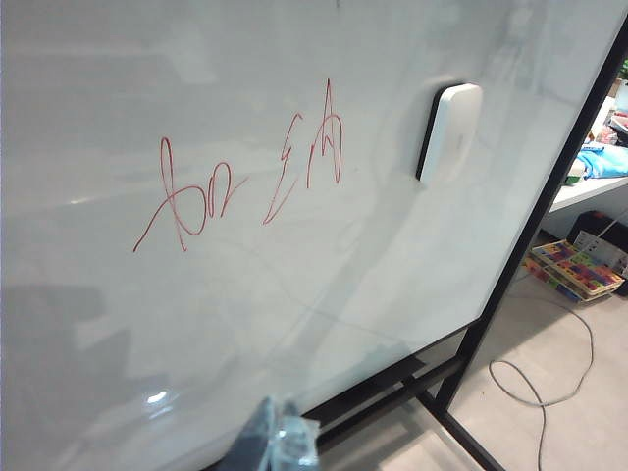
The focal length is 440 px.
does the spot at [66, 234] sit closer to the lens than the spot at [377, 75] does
yes
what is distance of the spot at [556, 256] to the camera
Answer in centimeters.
The camera is 238.2 cm from the spot at [556, 256].
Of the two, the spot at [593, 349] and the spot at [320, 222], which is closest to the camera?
That's the spot at [320, 222].
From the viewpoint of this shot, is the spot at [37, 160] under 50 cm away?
yes
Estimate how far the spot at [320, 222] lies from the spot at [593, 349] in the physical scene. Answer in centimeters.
That's roughly 183.8 cm.
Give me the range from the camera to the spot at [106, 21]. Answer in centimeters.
The spot at [106, 21] sits about 29.4 cm away.
